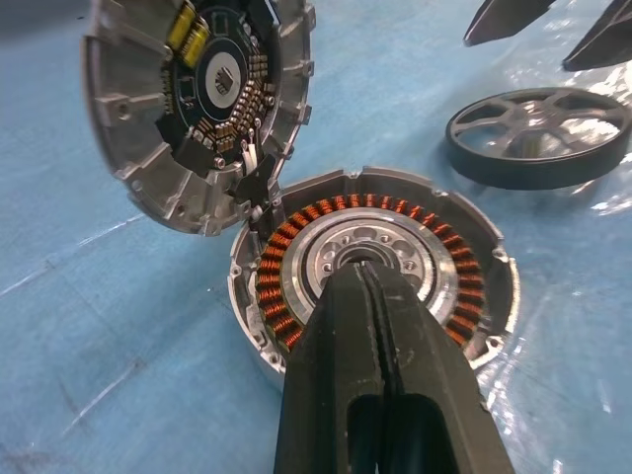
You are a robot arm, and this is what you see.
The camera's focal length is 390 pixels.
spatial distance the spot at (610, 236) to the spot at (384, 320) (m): 0.16
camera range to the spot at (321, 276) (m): 0.13
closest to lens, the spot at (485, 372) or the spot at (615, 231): spot at (485, 372)
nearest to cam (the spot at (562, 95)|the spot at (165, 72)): spot at (165, 72)
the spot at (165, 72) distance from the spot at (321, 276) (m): 0.08
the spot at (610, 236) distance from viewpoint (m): 0.17
